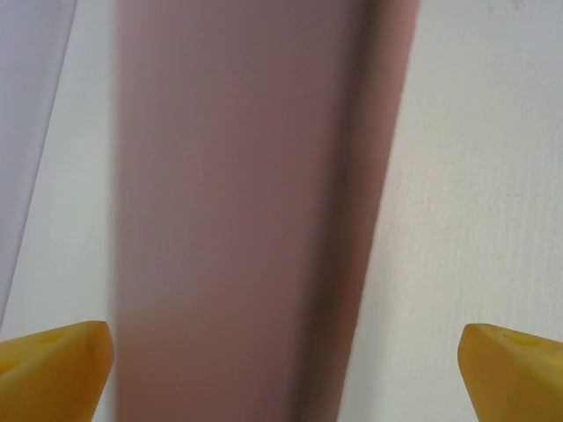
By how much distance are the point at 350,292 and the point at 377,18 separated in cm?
18.5

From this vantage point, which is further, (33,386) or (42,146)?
(42,146)

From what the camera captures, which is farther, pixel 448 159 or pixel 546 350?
pixel 448 159

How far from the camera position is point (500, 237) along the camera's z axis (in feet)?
0.608

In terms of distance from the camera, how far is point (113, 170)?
1.131ft

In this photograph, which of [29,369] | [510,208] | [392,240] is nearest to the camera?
[29,369]

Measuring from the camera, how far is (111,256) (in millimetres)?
329

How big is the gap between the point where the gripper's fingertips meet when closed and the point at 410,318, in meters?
0.135

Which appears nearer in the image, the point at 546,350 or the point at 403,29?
the point at 546,350

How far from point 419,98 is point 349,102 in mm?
45

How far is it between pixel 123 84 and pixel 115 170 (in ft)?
0.297

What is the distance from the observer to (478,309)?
18.6 cm

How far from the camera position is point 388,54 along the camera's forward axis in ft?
0.746

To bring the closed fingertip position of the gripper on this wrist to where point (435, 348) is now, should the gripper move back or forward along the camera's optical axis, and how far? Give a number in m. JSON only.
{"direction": "forward", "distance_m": 0.100}

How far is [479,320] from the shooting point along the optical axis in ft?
0.606

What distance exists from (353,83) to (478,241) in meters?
0.129

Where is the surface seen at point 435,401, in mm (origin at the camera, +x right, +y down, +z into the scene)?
(87, 106, 190)

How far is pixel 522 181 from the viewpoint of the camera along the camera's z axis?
18.4cm

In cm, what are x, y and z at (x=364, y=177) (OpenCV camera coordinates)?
(5.6, -2.2, 22.5)

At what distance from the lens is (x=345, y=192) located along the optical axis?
23.0 centimetres

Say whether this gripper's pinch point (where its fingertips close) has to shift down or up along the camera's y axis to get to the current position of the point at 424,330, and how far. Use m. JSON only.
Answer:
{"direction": "down", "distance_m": 0.034}

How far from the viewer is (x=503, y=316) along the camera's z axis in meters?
0.180

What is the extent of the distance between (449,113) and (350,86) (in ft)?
0.222

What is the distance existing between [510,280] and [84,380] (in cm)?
19.6

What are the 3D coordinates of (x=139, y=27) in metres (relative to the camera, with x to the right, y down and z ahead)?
(-0.144, -0.190, 0.354)

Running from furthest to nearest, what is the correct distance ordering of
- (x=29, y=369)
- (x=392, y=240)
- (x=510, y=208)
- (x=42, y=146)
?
(x=42, y=146), (x=392, y=240), (x=510, y=208), (x=29, y=369)

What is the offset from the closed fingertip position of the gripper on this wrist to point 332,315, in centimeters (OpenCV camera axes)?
(3.3, 3.3, 13.0)
